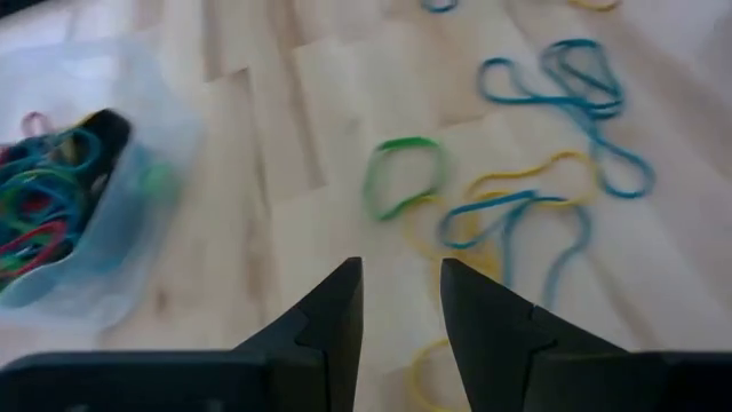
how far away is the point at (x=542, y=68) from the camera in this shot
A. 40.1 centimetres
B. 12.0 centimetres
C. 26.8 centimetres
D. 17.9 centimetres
C. 26.8 centimetres
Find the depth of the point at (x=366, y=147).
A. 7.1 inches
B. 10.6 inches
B. 10.6 inches
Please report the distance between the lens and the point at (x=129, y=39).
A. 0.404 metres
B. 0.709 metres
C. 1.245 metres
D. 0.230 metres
A. 0.404 metres
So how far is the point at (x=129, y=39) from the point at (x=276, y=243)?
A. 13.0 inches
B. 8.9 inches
A. 13.0 inches
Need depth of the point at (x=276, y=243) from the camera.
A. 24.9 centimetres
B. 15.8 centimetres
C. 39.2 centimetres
A. 24.9 centimetres
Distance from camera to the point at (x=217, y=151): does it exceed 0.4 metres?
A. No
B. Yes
A. No
